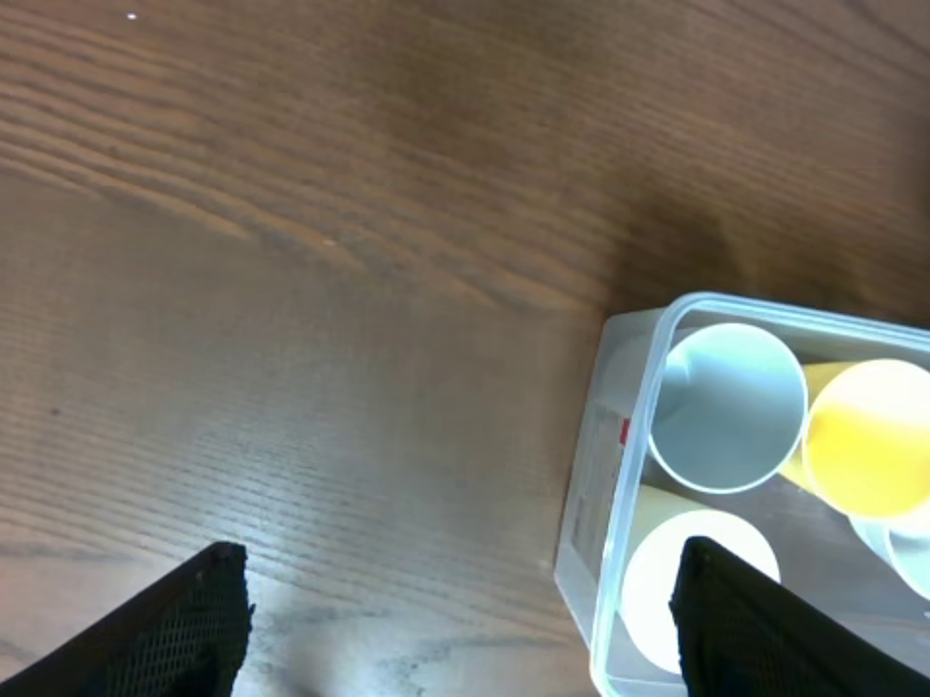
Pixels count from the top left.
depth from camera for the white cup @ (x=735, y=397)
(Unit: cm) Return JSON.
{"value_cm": 32.2}

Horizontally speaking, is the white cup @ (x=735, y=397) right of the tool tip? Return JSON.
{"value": true}

